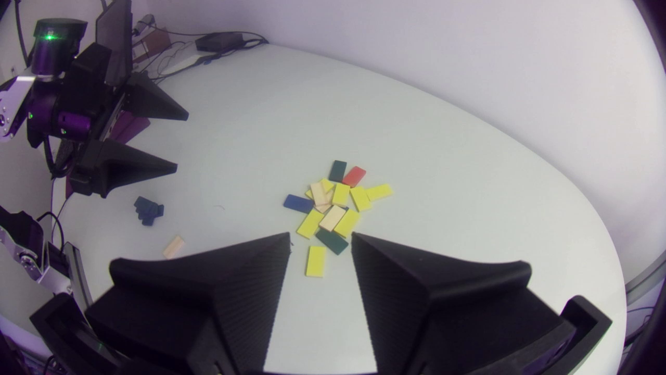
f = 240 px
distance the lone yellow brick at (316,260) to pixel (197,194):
9 inches
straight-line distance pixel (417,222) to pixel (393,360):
11 inches
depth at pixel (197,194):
14 inches
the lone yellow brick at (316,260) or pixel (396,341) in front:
pixel (396,341)
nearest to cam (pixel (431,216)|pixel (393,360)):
pixel (393,360)
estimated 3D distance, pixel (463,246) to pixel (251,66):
30 inches
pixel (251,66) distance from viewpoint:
28 inches
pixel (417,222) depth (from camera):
13 inches
